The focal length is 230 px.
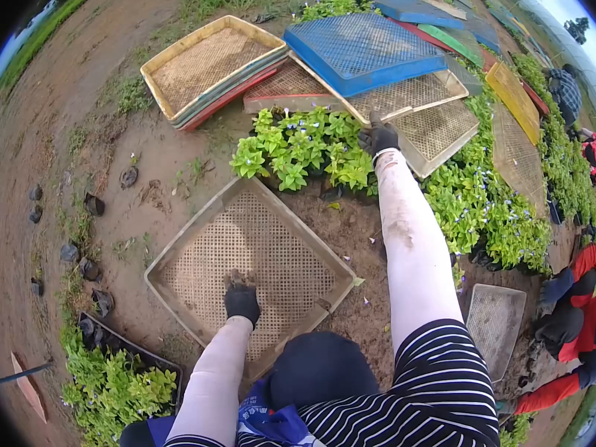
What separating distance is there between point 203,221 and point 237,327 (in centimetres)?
31.2

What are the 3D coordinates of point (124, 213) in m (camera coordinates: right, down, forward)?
(-0.596, -0.038, 0.620)

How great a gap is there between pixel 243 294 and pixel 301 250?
0.202 m

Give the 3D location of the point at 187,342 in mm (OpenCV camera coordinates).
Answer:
(-332, 347, 556)

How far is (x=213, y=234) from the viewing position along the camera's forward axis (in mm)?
614

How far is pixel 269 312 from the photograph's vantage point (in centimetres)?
60.7

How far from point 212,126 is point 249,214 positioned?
33.5cm

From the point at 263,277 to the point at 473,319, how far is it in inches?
31.05

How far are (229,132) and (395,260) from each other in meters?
0.635

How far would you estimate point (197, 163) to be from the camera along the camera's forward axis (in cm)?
62.9

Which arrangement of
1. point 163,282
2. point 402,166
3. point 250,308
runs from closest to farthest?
point 402,166 < point 250,308 < point 163,282

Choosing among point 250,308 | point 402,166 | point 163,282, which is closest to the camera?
point 402,166

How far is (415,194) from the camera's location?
0.328m

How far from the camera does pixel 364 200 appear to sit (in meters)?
0.640

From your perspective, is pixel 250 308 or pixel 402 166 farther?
pixel 250 308

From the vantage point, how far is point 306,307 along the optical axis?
1.999 feet

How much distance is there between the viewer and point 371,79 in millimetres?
502

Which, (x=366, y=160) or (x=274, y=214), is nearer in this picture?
(x=366, y=160)

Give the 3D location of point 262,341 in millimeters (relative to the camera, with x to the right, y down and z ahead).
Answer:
(-104, 334, 589)

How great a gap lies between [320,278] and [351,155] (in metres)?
0.339

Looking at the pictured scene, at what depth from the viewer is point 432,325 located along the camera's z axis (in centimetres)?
18.9

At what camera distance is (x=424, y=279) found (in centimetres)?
24.3

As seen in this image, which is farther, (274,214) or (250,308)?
(274,214)
